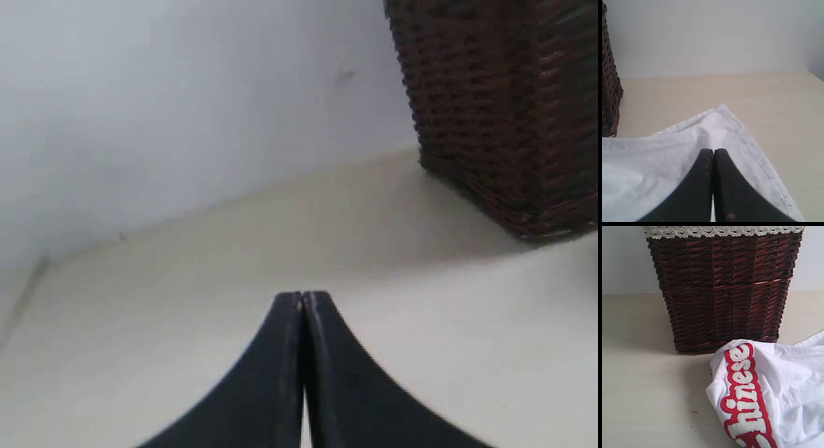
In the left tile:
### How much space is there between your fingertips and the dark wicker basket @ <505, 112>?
about 34.5 cm

